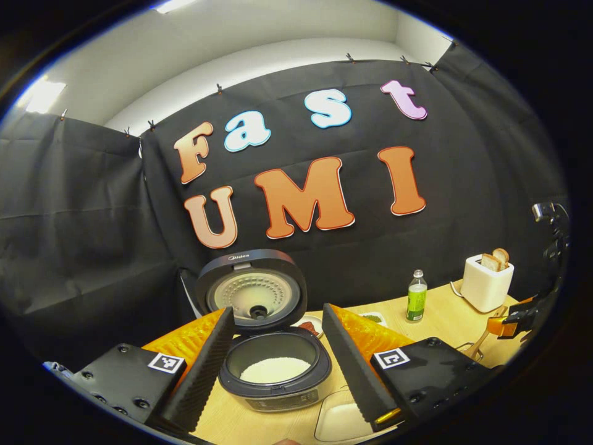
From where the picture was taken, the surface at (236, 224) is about 87 cm away.
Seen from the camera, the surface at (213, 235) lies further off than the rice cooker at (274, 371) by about 58 cm.
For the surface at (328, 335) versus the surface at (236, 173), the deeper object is the surface at (236, 173).
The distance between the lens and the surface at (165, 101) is 97 cm.
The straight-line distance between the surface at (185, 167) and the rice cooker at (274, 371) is 110 cm.
